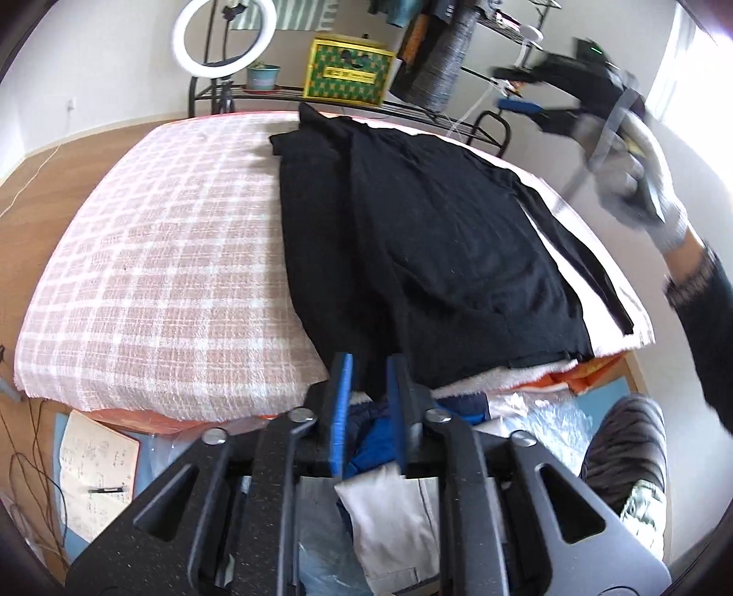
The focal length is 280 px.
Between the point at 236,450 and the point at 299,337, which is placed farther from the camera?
the point at 299,337

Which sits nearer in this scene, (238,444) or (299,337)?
(238,444)

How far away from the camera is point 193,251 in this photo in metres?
0.258

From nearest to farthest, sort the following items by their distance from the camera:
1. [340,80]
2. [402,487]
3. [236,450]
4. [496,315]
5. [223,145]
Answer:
1. [236,450]
2. [496,315]
3. [402,487]
4. [223,145]
5. [340,80]

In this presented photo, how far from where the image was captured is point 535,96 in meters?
1.267

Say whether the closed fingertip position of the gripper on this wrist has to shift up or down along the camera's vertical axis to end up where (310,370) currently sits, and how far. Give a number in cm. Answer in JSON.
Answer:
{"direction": "down", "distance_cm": 2.7}

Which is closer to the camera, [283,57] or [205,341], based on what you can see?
[205,341]

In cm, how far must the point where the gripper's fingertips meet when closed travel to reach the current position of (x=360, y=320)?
11.2

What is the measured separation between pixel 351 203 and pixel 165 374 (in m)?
0.285

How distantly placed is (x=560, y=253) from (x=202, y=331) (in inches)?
22.26

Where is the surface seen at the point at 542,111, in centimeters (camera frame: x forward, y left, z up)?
(22.5, -19.9, 20.3)

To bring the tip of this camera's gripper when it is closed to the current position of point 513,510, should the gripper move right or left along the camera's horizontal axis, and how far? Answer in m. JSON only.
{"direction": "right", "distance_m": 0.035}

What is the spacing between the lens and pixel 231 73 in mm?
472

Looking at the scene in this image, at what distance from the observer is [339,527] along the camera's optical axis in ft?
1.149

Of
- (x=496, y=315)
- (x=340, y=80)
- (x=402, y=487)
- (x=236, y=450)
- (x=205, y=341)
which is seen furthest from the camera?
(x=340, y=80)

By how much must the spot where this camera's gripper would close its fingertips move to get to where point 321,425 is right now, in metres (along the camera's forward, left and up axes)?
(-0.056, 0.013, -0.005)

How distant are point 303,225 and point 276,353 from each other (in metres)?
0.151

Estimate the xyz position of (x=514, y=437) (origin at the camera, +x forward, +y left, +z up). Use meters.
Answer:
(0.063, -0.041, -0.041)

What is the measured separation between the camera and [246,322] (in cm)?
22.4

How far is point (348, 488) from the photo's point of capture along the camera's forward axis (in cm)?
33.5

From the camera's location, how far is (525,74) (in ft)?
0.596

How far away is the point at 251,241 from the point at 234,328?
0.351ft

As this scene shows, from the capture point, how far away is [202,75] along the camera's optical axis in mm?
420

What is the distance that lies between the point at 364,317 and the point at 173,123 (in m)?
0.693

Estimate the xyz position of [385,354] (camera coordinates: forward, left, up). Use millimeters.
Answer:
(228, -15, -52)

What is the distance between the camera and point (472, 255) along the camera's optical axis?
0.339 m

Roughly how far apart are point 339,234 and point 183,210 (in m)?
0.208
